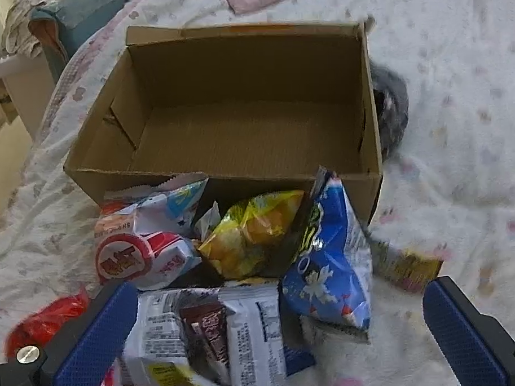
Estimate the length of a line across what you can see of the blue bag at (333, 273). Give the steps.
Actual span ≈ 7.6 cm
Opposite edges: (321, 322), (350, 206)
Span in pixels = √((350 − 321)² + (322 − 206)²) = 120 px
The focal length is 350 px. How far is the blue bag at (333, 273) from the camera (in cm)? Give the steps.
Distance from the camera = focal length × actual span / span in pixels = 350 × 7.6 / 120 = 22.2 cm
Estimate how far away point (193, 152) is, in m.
0.405
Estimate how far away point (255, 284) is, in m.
0.240
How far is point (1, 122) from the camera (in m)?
1.786
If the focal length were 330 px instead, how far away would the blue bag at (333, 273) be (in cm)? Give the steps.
Distance from the camera = focal length × actual span / span in pixels = 330 × 7.6 / 120 = 20.9 cm
